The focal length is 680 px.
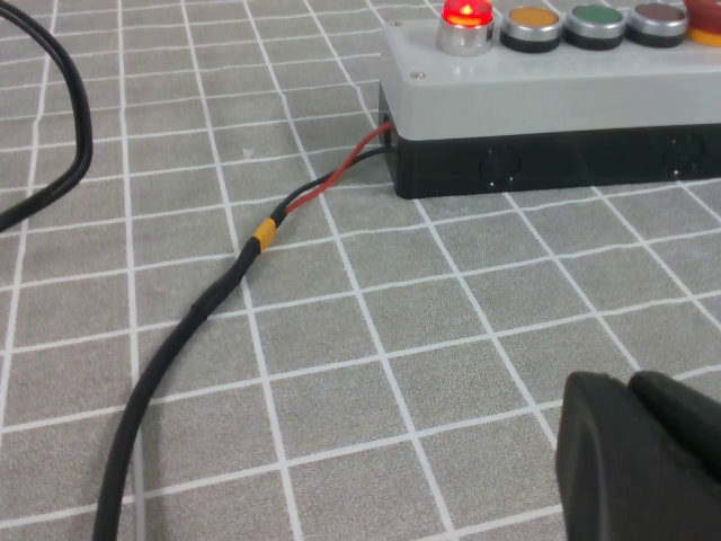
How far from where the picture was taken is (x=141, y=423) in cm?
25.6

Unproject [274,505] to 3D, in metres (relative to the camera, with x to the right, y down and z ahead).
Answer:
(-0.027, 0.077, 0.232)

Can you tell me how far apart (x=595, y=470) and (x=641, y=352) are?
210 millimetres

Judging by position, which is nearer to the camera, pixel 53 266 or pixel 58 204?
pixel 53 266

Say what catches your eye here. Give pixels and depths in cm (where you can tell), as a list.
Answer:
- box (541, 91): 32.7 cm
- lit button (464, 15)

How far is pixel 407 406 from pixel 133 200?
18.8 centimetres

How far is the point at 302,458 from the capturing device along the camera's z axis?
245 mm

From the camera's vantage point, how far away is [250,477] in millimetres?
240

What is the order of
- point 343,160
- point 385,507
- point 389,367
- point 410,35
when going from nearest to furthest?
1. point 385,507
2. point 389,367
3. point 410,35
4. point 343,160

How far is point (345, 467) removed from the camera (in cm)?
24.3

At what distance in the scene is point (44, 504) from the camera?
23.2 cm

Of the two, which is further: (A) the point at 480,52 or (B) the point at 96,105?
(B) the point at 96,105

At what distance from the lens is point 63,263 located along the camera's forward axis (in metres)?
0.321

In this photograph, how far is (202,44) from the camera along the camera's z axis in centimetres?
49.5

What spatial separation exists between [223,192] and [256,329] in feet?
0.339

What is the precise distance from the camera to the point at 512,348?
284mm

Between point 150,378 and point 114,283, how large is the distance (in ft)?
0.219

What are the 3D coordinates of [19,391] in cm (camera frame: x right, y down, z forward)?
(-12.9, 4.3, 26.6)
